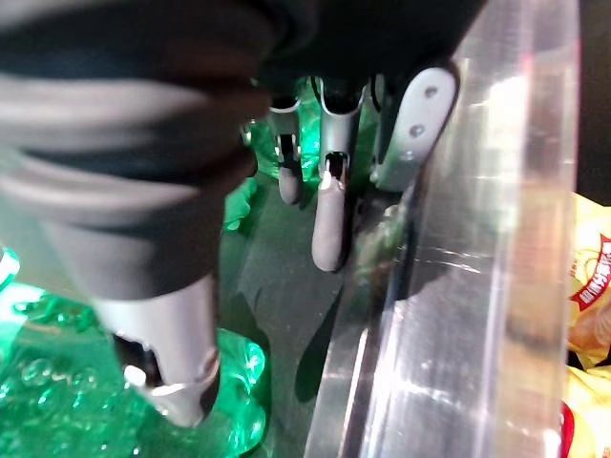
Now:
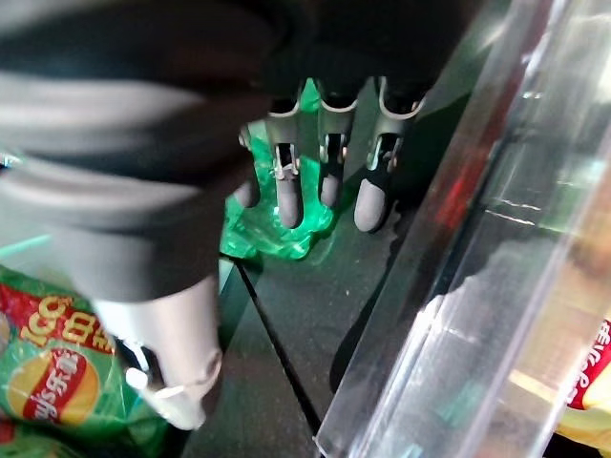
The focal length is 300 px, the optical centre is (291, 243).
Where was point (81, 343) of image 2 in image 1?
out of view
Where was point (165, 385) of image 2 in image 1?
on the gripper
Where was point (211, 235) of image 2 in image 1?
on the gripper
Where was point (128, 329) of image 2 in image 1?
on the gripper
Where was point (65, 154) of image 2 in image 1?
on the gripper
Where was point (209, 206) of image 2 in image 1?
on the gripper
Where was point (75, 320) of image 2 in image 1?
out of view
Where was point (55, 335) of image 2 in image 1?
out of view
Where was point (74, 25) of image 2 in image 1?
on the gripper
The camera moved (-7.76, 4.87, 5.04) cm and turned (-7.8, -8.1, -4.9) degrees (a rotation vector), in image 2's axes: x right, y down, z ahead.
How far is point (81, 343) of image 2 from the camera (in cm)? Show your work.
In image 1: out of view, so can't triangulate
Estimated depth ≈ 27.2 cm
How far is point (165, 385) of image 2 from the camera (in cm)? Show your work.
In image 1: it moves with the camera, so can't triangulate
Estimated depth ≈ 7.4 cm
